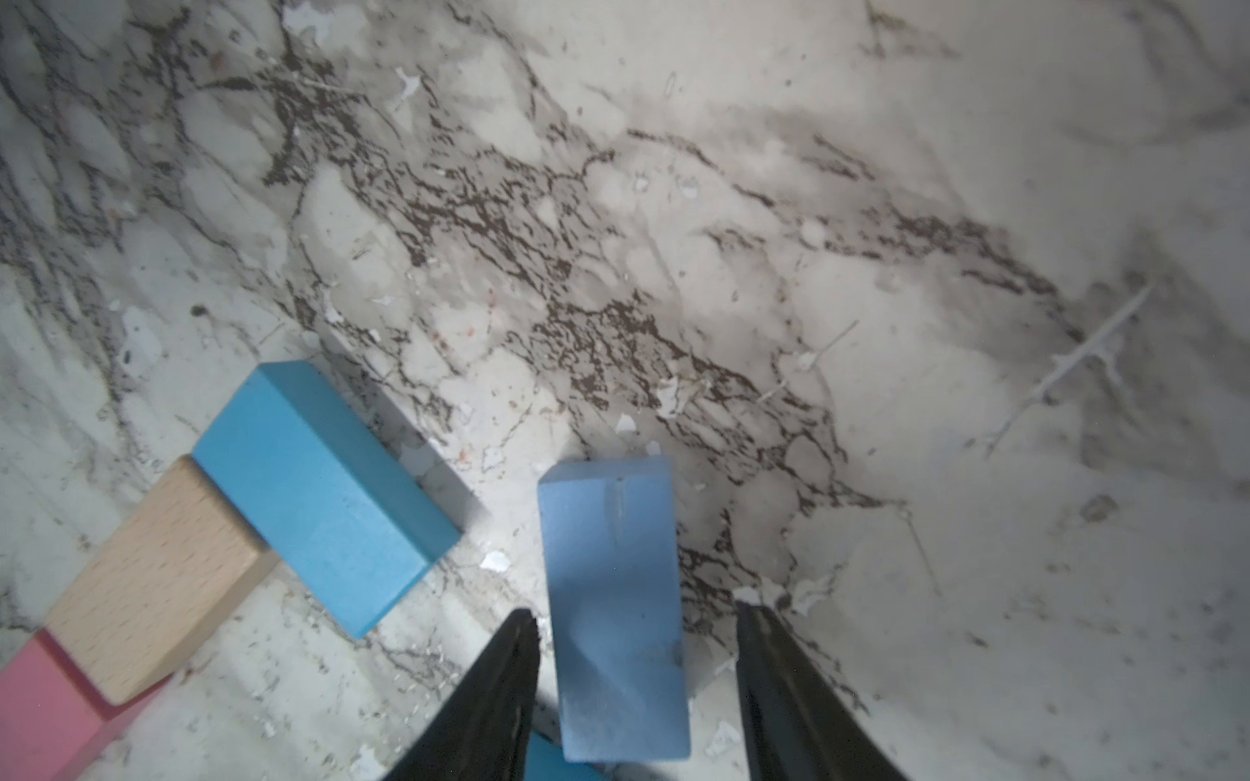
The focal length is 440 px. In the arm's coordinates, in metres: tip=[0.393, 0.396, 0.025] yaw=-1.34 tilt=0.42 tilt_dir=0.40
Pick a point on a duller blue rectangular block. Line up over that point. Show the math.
Duller blue rectangular block: at (612, 595)
Spot straight below the gripper: (630, 637)
Offset right in the image ~ -0.004 m
Offset up in the image ~ 0.010 m
Image right, in the arm's axes = (cos(yaw), sin(yaw)) = (cos(-1.34), sin(-1.34)) = (0.229, -0.973)
Image up, in the arm's axes = (-sin(yaw), cos(yaw)) = (0.973, 0.229)
Move = offset right * image right + offset up * image up = -0.004 * (0.229, -0.973) + 0.010 * (0.973, 0.229) = (0.009, 0.006) m
Goal = tip + move = (0.393, 0.396) + (0.009, 0.006) = (0.402, 0.402) m
Distance to move = sqrt(0.009**2 + 0.006**2) = 0.011 m
Lined up before moving (within 0.02 m)? 0.011 < 0.02, so yes
